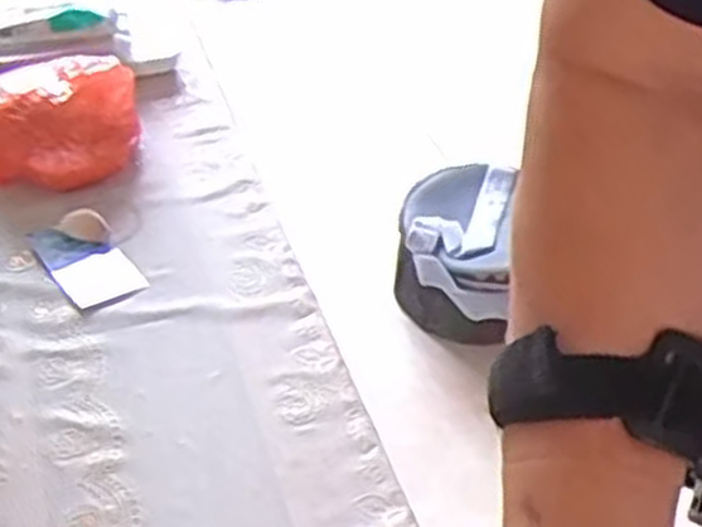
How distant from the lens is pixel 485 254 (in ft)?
4.314

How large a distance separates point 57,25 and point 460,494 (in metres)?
0.703

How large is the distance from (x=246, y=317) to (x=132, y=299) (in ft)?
0.258

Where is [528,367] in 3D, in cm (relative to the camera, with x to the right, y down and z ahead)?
(5.7, 3.4, 32.0)

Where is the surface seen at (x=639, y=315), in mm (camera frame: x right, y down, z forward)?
(92, 17, 320)

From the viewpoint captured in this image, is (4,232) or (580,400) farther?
(4,232)

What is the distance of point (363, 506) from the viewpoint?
545 mm

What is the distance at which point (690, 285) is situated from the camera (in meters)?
0.324

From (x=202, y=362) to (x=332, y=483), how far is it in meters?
0.127

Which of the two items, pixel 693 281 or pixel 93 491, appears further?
pixel 93 491

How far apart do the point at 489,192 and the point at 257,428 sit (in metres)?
0.882

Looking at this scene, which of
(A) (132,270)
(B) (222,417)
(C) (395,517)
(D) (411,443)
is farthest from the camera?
(D) (411,443)

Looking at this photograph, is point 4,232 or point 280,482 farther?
point 4,232

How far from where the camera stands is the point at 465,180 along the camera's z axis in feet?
4.690

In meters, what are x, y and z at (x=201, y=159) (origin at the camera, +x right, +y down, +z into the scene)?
(-0.121, -0.084, 0.800)

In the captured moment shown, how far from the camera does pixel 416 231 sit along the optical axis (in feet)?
4.397

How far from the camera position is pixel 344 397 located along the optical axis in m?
0.603

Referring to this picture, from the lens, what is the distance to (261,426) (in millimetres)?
587

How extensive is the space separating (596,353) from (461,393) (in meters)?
1.004

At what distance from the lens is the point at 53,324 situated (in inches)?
25.59

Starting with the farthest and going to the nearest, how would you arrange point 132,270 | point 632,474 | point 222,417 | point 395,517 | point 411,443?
point 411,443 → point 132,270 → point 222,417 → point 395,517 → point 632,474

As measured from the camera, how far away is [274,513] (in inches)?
21.20

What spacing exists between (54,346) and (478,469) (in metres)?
0.714
